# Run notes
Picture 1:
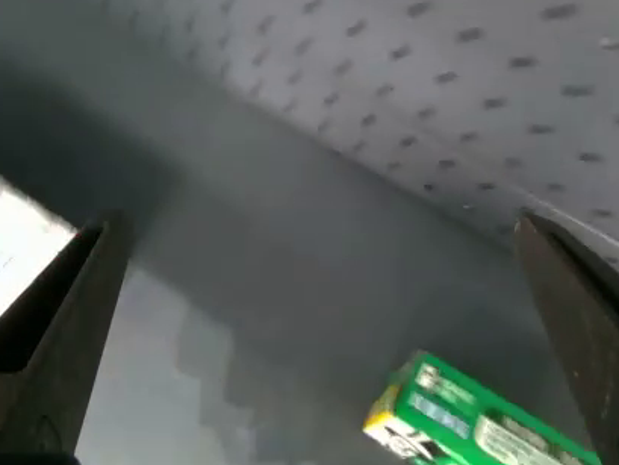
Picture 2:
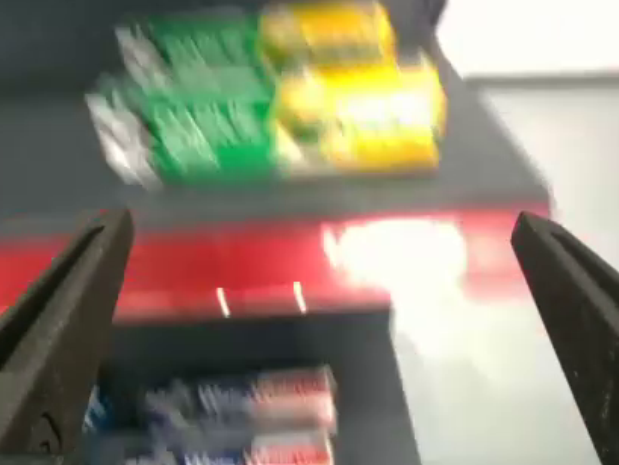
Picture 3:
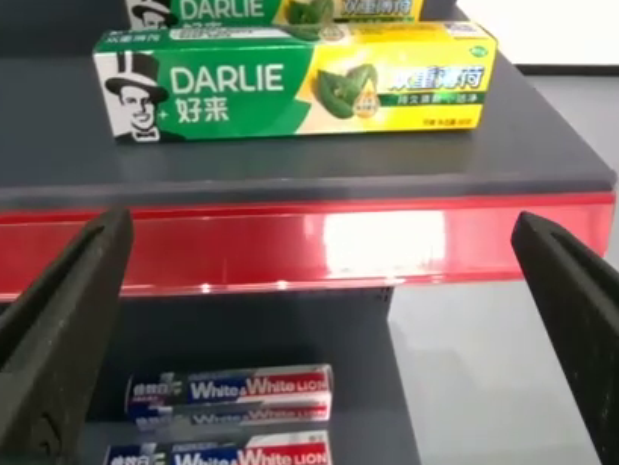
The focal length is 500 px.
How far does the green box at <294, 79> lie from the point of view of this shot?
9.4 inches
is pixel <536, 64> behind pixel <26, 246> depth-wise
yes
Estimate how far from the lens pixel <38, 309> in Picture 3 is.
3.4 inches
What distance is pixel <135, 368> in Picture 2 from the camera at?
26.1 inches
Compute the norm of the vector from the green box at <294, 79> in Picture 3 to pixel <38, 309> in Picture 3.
7.0 inches
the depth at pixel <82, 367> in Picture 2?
3.5 inches
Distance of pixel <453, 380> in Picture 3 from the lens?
46.5 inches
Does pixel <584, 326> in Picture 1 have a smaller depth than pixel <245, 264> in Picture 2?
yes
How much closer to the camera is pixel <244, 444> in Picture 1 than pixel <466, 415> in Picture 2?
35.8 inches
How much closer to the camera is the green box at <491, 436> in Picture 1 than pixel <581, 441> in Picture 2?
35.8 inches
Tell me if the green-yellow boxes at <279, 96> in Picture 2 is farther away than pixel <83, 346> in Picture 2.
yes
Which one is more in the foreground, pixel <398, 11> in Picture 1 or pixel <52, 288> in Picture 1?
pixel <52, 288> in Picture 1
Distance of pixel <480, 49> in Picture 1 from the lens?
8.3 inches
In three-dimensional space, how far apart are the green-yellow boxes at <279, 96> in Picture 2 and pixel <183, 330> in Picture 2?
20.1 inches
